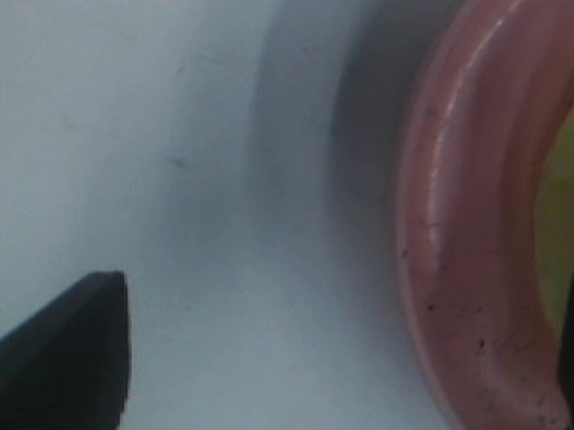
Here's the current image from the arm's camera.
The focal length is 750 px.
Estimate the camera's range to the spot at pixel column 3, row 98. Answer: 19.8 cm
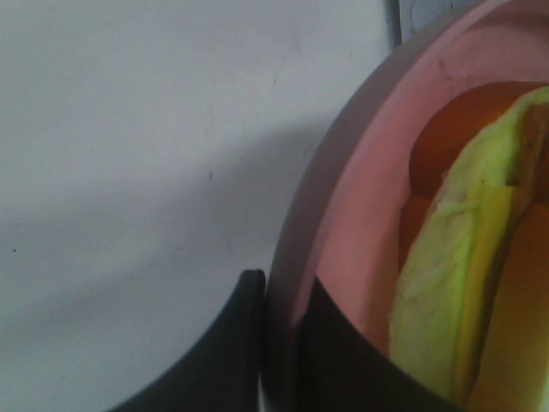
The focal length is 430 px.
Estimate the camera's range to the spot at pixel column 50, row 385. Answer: 25.2 cm
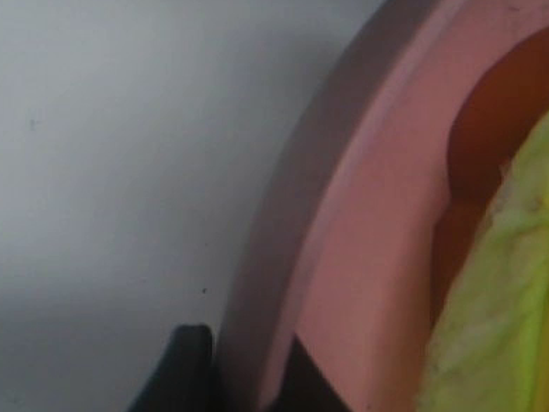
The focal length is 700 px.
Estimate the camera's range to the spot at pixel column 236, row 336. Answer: 9.7 cm
